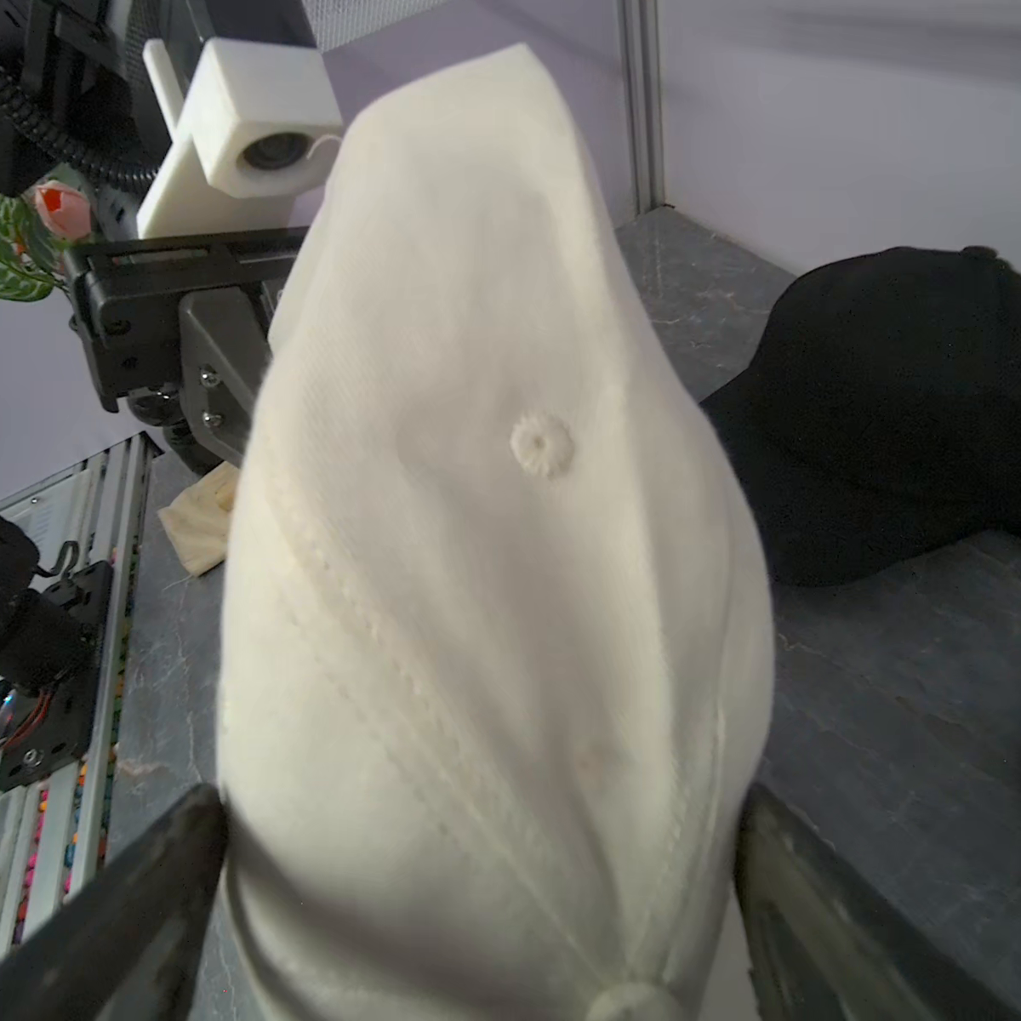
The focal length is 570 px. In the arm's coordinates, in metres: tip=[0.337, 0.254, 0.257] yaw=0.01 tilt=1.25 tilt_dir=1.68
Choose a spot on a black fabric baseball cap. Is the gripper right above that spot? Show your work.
Black fabric baseball cap: pixel (927, 409)
Spot straight below the gripper: (472, 823)
Gap right in the picture: about 0.214 m
Gap up in the picture: about 0.223 m
Picture right, in the arm's axes = (cos(yaw), sin(yaw)) = (cos(0.01), sin(0.01)) = (1.000, 0.010)
Picture up, in the arm's axes = (-sin(yaw), cos(yaw)) = (-0.010, 1.000)
Move = gap right * picture right + gap up * picture up = 0.214 * (1.000, 0.010) + 0.223 * (-0.010, 1.000) = (0.212, 0.225) m
Goal = tip + move = (0.337, 0.254) + (0.212, 0.225) = (0.549, 0.479) m
Distance to move = sqrt(0.212^2 + 0.225^2) = 0.309 m
Lined up (within 0.02 m)? 0.309 >= 0.02, so no
